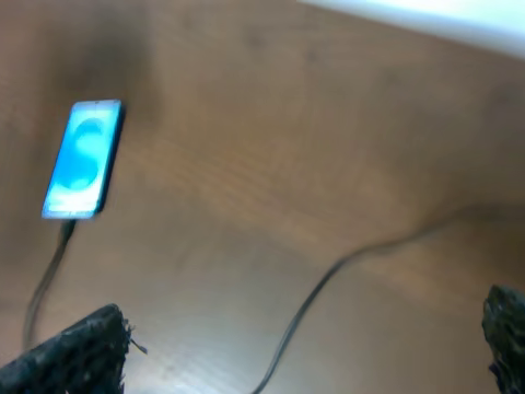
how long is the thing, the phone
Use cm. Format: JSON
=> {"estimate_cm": 16.3}
